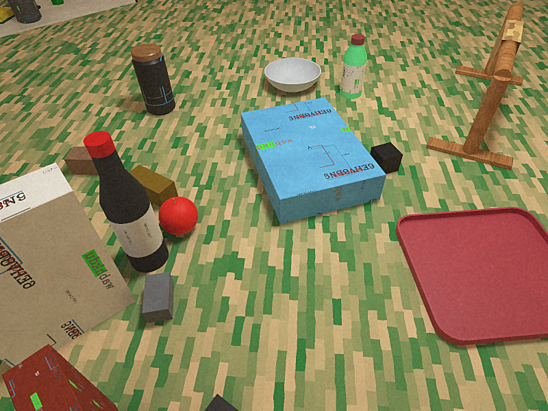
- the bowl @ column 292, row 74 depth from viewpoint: 99 centimetres
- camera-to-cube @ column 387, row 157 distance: 69 centimetres
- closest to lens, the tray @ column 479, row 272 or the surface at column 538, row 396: the surface at column 538, row 396
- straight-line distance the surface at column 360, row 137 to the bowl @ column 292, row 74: 31 centimetres
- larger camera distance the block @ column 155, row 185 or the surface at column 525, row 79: the surface at column 525, row 79
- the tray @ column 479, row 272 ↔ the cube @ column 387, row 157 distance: 25 centimetres
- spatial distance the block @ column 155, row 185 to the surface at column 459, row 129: 65 centimetres
